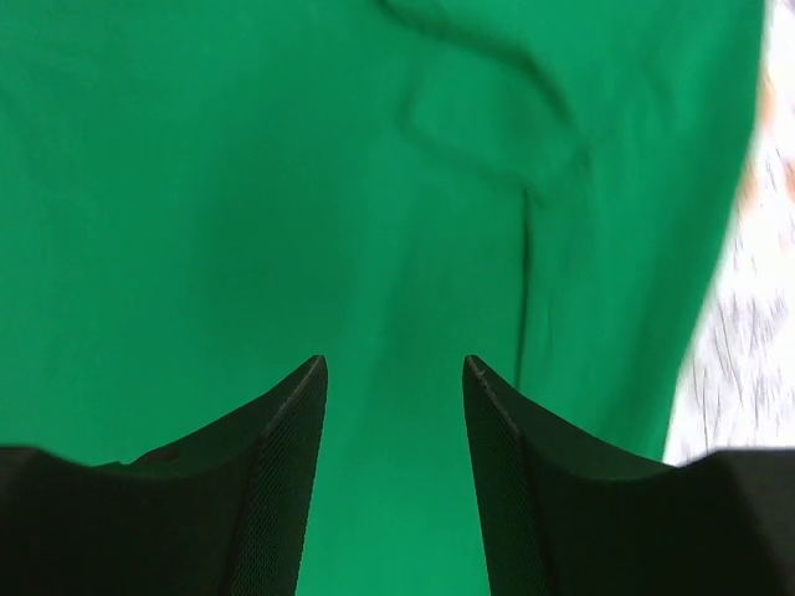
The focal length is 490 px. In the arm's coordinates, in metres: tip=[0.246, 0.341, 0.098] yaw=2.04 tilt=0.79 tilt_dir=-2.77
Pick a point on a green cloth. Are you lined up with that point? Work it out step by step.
Green cloth: pixel (250, 186)
Spot straight below the gripper: (378, 330)
Gap right in the picture ≈ -0.057 m
Gap up in the picture ≈ 0.065 m
Picture right, in the arm's axes = (cos(yaw), sin(yaw)) = (cos(2.04), sin(2.04)) = (-0.452, 0.892)
Picture up, in the arm's axes = (-sin(yaw), cos(yaw)) = (-0.892, -0.452)
Move = gap right × picture right + gap up × picture up = -0.057 × (-0.452, 0.892) + 0.065 × (-0.892, -0.452) = (-0.032, -0.080) m
New position = tip + move = (0.246, 0.341) + (-0.032, -0.080) = (0.214, 0.261) m
Length of the move = √((-0.032)² + (-0.080)²) = 0.086 m
Lined up (within 0.02 m)? 0.086 ≥ 0.02, so no
